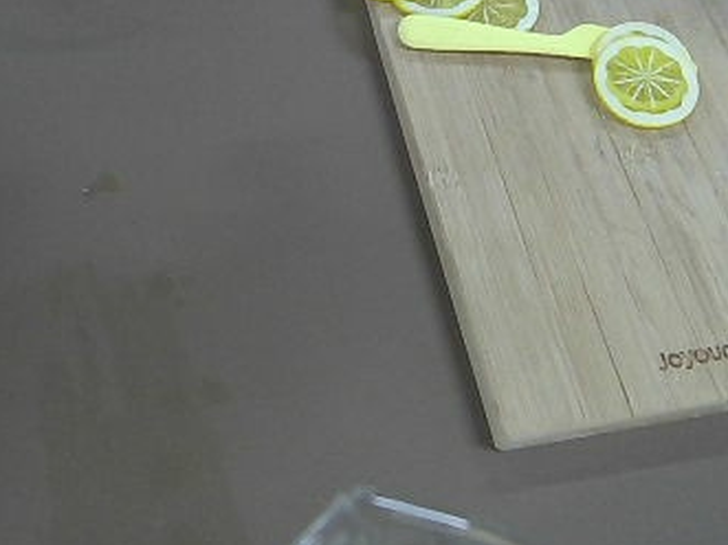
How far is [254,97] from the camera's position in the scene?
578 millimetres

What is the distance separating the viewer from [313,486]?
1.562 feet

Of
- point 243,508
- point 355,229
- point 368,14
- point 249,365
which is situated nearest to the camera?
point 243,508

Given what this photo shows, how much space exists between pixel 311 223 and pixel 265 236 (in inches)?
1.02

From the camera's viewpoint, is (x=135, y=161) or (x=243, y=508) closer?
(x=243, y=508)

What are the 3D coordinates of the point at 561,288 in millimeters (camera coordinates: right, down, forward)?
(99, 8, 519)

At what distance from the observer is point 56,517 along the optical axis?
1.504 ft

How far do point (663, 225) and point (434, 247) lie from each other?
120mm

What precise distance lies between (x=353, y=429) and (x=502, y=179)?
15.7cm

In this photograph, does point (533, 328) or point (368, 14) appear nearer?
point (533, 328)

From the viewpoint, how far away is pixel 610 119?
1.873ft

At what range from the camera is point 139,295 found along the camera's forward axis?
1.683ft

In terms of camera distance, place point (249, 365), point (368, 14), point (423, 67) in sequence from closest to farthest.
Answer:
1. point (249, 365)
2. point (423, 67)
3. point (368, 14)

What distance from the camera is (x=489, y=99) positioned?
57.1cm

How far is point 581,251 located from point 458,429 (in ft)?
0.37

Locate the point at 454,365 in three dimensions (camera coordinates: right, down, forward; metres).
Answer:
(0.044, 0.045, 0.511)

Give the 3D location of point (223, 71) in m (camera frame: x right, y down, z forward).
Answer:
(-0.083, -0.118, 0.585)

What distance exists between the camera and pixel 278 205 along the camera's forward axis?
54.6 cm

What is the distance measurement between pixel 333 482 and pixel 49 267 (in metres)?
0.18

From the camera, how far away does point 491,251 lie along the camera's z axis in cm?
52.6

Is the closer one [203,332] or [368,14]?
[203,332]

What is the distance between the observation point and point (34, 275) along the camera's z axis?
0.51 metres

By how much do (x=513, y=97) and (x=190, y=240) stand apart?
198 mm
